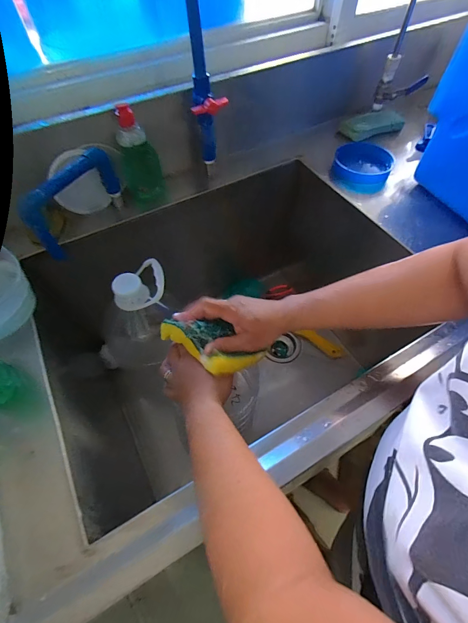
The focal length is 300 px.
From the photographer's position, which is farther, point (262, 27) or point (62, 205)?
point (262, 27)

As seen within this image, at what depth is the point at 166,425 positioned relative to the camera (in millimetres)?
773

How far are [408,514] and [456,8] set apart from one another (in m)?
1.121

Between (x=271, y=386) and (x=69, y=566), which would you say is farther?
(x=271, y=386)

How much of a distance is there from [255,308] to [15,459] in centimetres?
34.0

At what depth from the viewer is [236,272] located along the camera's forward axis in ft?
3.009

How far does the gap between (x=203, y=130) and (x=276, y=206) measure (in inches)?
10.60

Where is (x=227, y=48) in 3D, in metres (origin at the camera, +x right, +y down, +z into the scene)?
(-0.013, -0.542, 0.624)

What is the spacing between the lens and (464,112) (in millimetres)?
473

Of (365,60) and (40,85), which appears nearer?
(40,85)

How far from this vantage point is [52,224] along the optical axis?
56.1cm

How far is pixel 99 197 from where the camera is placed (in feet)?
1.904

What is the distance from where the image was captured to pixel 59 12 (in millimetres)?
746

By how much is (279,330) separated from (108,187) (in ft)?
1.383

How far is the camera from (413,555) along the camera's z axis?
164 mm

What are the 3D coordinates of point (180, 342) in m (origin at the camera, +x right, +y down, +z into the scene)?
(-0.075, 0.043, 0.424)

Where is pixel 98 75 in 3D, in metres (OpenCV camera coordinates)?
(-0.248, -0.431, 0.551)

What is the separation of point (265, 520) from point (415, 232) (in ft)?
1.750

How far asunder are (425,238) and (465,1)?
722mm

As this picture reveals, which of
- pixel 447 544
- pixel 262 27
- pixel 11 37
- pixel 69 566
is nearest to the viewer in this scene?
pixel 447 544

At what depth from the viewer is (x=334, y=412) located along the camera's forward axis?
14.72 inches

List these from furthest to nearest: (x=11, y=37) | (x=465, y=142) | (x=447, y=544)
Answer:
(x=11, y=37) → (x=465, y=142) → (x=447, y=544)

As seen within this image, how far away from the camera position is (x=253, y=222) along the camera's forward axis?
31.88 inches
